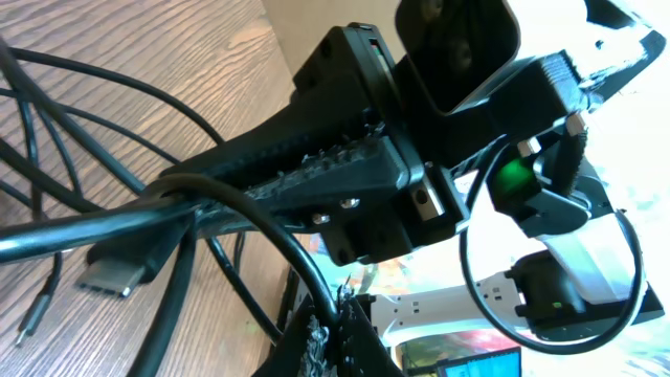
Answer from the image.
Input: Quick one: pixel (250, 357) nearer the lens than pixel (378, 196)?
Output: No.
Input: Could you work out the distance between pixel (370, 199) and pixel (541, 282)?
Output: 373 mm.
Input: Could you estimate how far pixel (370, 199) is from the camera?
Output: 129 mm.
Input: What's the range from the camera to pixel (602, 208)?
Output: 259 mm.
